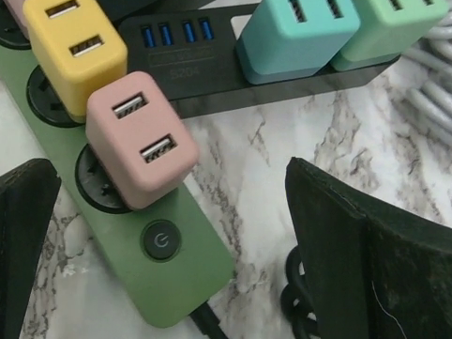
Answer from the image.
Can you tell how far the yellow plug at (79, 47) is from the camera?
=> 14.8 cm.
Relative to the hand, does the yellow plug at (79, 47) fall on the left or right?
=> Left.
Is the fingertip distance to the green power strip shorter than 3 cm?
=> No.
